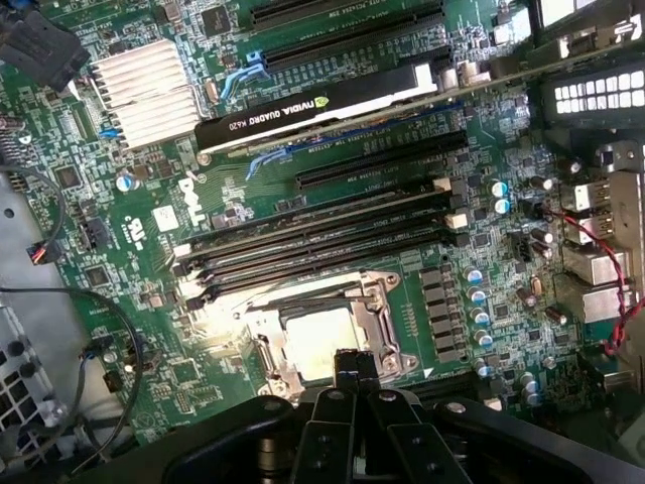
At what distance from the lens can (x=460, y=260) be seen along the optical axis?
227 mm

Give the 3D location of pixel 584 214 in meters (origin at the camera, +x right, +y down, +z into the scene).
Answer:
(0.137, -0.017, 0.206)

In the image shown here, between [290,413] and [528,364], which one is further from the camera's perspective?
[528,364]

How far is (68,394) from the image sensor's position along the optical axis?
0.277m

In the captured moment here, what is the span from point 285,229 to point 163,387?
0.140 metres

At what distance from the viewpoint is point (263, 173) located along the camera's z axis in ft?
0.714

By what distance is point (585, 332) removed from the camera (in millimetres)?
236

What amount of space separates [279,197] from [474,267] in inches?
4.60

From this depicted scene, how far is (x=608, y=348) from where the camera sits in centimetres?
23.2

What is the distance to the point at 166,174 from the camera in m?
0.219

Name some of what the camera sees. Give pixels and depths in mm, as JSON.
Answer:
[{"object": "cpu", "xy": [320, 342], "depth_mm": 235}, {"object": "motherboard socket", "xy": [264, 348], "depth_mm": 240}]

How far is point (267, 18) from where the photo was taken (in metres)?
0.187

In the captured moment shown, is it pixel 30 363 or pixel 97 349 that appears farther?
pixel 30 363

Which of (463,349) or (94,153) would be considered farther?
(463,349)

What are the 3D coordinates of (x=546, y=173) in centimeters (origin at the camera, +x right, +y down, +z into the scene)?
(12.2, -3.9, 21.3)

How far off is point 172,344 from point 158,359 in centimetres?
1.2

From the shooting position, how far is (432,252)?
0.226 meters

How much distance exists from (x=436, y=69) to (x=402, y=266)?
106 mm
